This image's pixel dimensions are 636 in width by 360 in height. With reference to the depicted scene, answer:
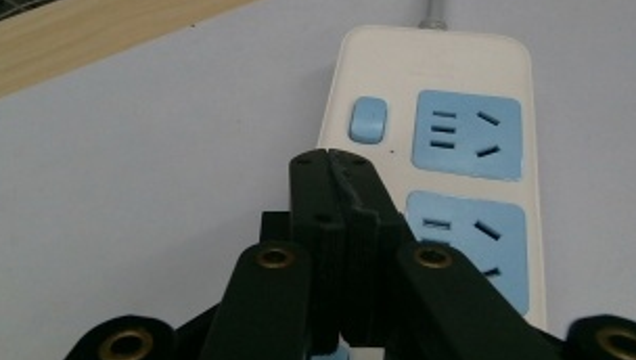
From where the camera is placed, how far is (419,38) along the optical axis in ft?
0.586

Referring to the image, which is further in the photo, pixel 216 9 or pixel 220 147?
pixel 216 9

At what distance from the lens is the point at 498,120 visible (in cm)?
15.6

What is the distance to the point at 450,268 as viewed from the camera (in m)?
0.072

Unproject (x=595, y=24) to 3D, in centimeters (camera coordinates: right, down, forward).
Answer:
(12.9, -7.3, 21.9)

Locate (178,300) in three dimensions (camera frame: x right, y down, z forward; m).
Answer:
(-0.050, 0.043, 0.159)

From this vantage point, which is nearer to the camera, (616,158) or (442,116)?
(442,116)

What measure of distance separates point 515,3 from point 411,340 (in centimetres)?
21.2

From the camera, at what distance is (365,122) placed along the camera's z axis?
157 millimetres

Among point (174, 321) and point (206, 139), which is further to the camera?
point (206, 139)

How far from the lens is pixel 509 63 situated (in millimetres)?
169

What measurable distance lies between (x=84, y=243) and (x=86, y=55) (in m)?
0.137

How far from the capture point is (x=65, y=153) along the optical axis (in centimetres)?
19.7

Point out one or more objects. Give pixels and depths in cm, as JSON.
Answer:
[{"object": "blue switch", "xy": [369, 120], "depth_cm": 15.7}, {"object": "power strip", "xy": [461, 143], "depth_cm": 15.2}]

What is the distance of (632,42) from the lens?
0.691 ft

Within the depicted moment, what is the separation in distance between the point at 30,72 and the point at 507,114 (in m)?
0.255

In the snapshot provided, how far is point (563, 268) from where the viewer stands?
6.18 inches

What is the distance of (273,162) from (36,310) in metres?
0.104
